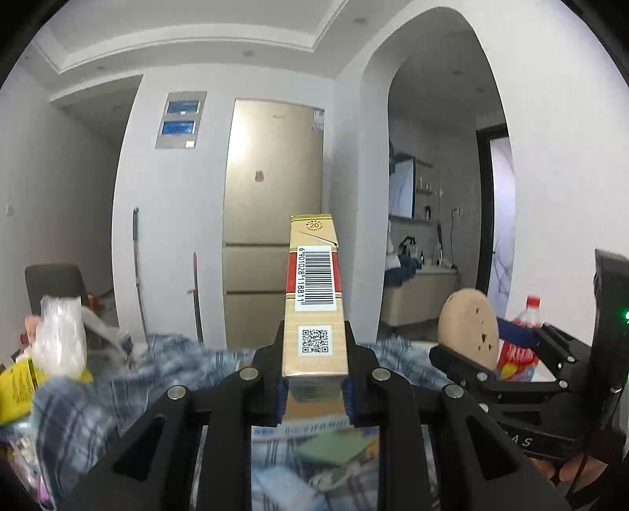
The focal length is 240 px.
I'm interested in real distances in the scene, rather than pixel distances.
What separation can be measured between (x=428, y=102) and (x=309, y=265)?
2333 mm

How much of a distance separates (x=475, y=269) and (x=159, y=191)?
2.648m

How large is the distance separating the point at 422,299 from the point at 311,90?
1.926 metres

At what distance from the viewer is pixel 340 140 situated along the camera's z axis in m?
1.634

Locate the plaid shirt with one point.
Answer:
(90, 397)

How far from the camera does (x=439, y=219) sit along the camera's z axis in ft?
7.244

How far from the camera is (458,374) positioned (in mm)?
125

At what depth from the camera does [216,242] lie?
1601 millimetres

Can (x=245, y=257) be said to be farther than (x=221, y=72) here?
No

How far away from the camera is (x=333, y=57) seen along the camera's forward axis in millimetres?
1377

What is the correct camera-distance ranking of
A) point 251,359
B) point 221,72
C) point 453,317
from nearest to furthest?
1. point 453,317
2. point 251,359
3. point 221,72

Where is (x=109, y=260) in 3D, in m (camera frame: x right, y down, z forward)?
(-3.193, -0.082, 2.748)

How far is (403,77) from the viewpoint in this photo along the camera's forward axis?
1.351 metres

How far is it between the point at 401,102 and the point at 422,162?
62.3 cm

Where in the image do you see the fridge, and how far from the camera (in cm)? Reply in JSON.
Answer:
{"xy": [273, 220], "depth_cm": 121.8}

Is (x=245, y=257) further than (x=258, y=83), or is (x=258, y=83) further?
(x=258, y=83)

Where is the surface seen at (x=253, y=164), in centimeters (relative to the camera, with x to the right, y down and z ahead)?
(-31.5, -51.9, 114.2)

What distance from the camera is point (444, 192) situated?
2121mm

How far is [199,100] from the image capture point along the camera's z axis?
138.0 cm

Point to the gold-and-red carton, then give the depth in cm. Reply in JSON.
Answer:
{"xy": [315, 298], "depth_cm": 9.5}
